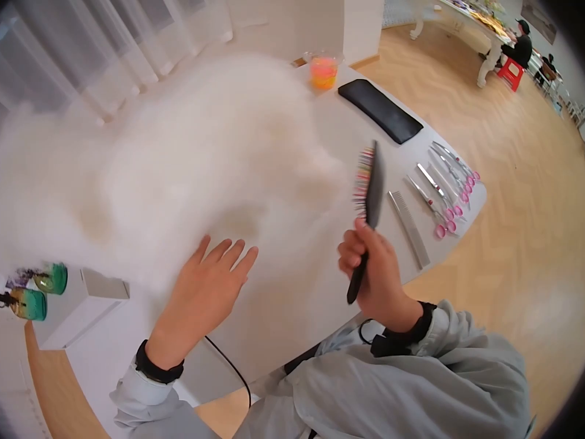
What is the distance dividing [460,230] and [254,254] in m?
0.404

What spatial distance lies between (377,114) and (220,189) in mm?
414

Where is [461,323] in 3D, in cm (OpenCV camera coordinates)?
(26.2, 15.4, 24.0)

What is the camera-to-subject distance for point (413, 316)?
0.238m

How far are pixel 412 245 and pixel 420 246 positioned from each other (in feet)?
0.063

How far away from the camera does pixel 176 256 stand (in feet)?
0.766

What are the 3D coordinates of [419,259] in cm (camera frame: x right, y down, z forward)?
(23.2, 7.2, 35.6)

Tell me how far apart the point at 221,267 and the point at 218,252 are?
0.037 meters

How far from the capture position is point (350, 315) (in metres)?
0.343

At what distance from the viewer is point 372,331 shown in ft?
1.158

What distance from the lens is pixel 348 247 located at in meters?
0.271

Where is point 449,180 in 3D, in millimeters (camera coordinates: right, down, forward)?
(343, -83, 395)

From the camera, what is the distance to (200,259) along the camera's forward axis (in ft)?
0.872

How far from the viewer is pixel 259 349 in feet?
1.063

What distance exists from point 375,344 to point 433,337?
87 mm

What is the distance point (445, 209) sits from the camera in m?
0.381

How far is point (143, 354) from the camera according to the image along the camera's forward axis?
189mm
